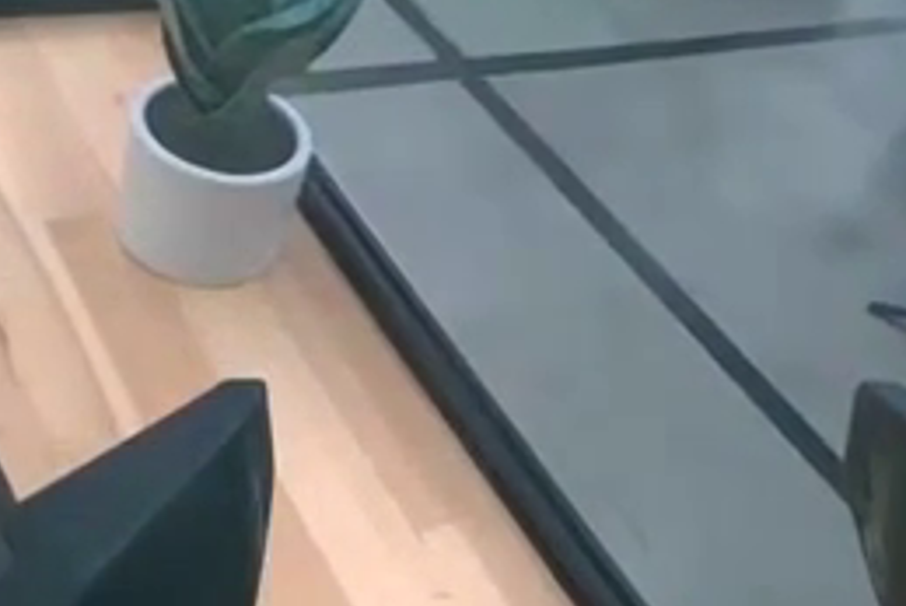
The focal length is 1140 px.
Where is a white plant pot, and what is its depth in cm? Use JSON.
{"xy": [204, 225], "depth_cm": 58.9}
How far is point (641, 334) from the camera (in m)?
2.182
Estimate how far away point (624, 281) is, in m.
2.283
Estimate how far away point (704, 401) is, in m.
2.100
